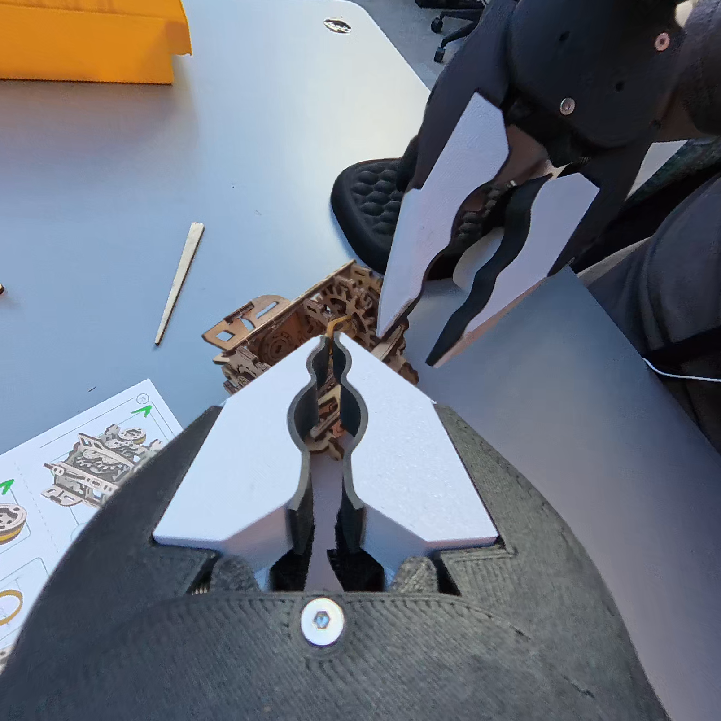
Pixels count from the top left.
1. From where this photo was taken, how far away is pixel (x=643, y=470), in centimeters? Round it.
26
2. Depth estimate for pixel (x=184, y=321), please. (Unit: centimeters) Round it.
22
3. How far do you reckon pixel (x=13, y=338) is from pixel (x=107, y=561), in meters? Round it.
0.21
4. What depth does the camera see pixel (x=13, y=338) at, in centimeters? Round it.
19
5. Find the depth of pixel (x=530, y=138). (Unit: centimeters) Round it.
17
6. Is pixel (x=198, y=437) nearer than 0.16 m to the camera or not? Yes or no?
yes
